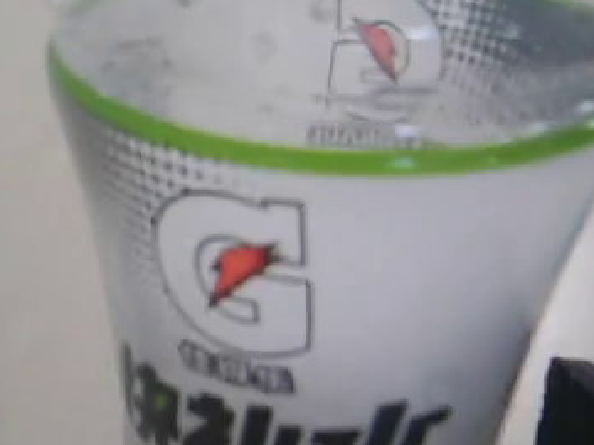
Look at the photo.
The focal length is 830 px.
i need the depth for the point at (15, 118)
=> Estimated at 0.392 m.
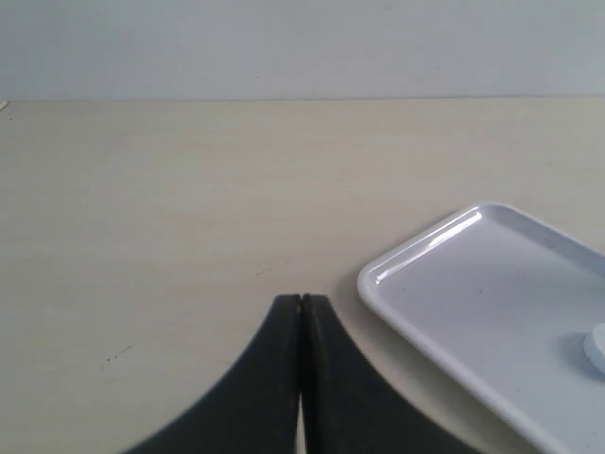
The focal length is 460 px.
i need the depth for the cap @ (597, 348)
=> Estimated at 0.297 m.
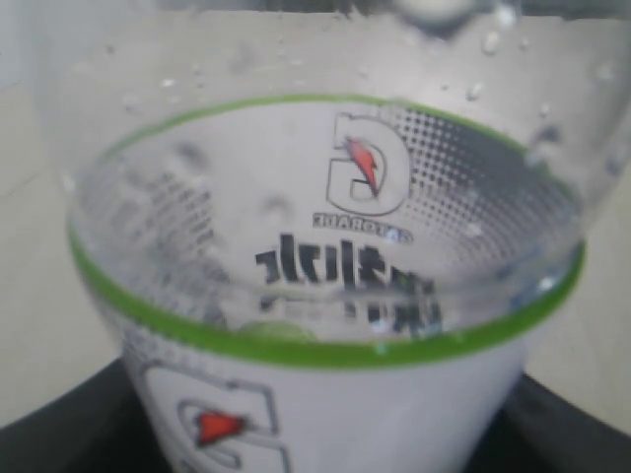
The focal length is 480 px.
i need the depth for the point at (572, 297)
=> Estimated at 0.232 m.
